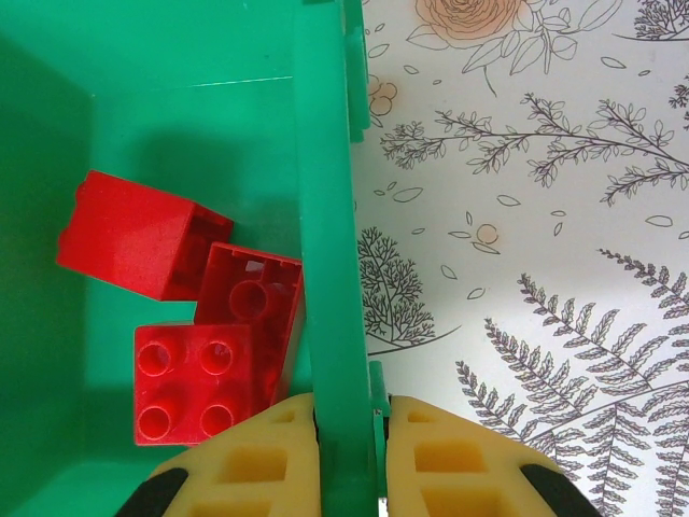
Operator: The green bin at (323, 215) or the surface at (136, 84), farther from camera?
A. the green bin at (323, 215)
B. the surface at (136, 84)
Robot: B. the surface at (136, 84)
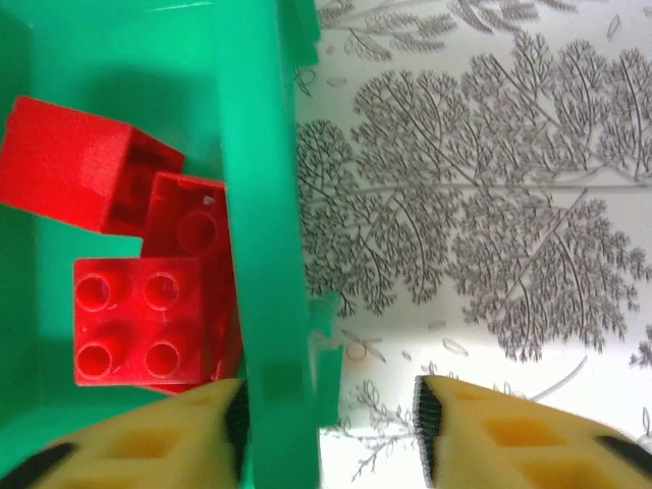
Operator: The surface at (157, 469) or the surface at (574, 382), farther from camera?
A. the surface at (157, 469)
B. the surface at (574, 382)
Robot: B. the surface at (574, 382)
